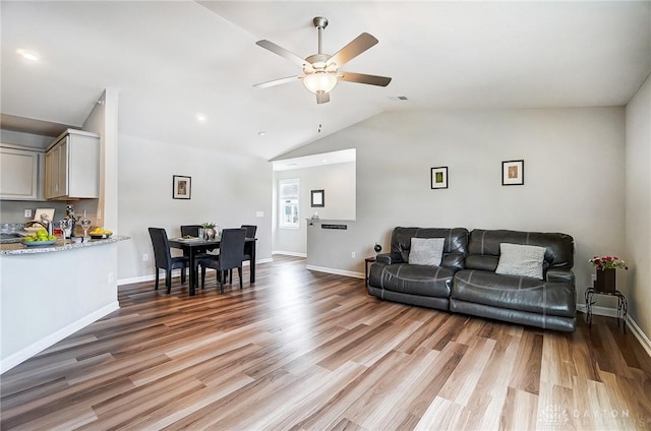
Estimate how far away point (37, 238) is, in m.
2.81
